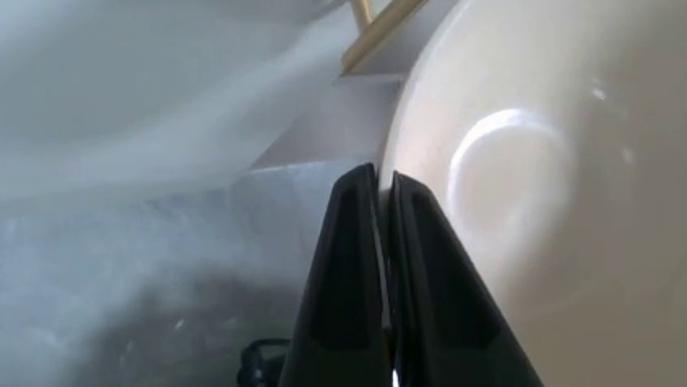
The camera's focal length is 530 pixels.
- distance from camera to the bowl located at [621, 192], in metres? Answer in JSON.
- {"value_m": 0.197}
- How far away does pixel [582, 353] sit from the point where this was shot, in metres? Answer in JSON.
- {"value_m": 0.185}
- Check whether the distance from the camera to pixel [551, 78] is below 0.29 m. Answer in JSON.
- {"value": true}
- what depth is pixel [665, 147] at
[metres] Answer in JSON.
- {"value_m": 0.190}
